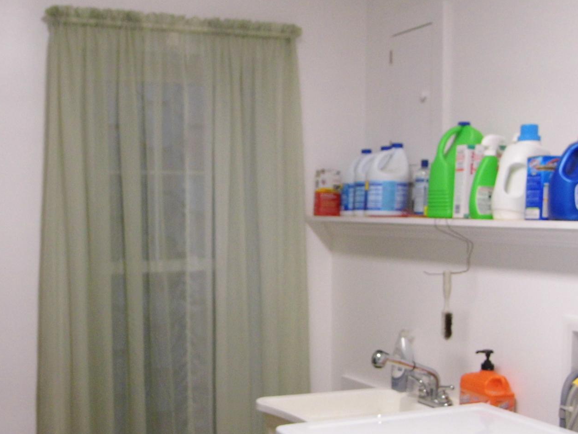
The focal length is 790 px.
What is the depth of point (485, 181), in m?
2.438
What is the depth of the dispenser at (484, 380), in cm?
242.8
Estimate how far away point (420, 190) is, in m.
2.676
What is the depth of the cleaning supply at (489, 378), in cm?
242.8
